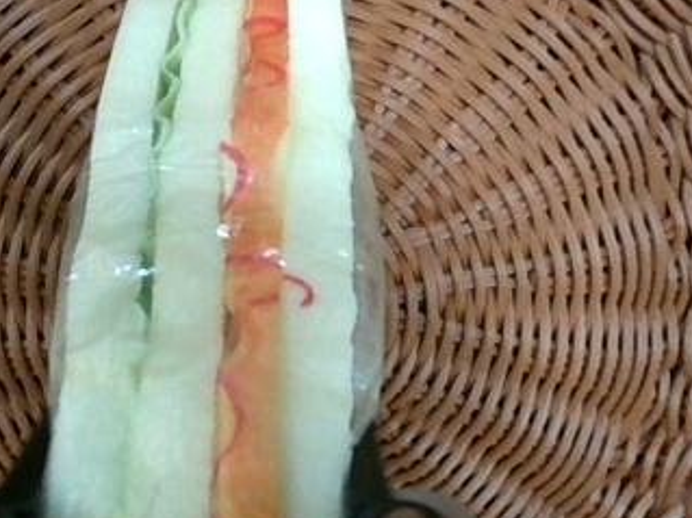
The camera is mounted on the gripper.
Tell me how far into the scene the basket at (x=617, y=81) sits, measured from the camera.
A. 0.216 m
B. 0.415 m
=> A
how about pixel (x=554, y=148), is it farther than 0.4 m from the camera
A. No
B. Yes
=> A
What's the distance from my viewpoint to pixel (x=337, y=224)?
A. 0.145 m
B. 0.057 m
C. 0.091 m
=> A
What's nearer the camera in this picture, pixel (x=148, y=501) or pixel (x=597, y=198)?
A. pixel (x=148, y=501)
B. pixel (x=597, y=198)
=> A
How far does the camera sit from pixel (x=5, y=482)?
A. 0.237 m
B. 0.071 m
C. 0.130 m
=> C
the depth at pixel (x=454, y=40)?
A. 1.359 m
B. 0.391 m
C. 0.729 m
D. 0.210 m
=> D
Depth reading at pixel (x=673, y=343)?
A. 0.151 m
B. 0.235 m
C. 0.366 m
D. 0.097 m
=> B
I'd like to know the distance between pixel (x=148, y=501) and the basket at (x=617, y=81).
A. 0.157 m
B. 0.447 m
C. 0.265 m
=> A
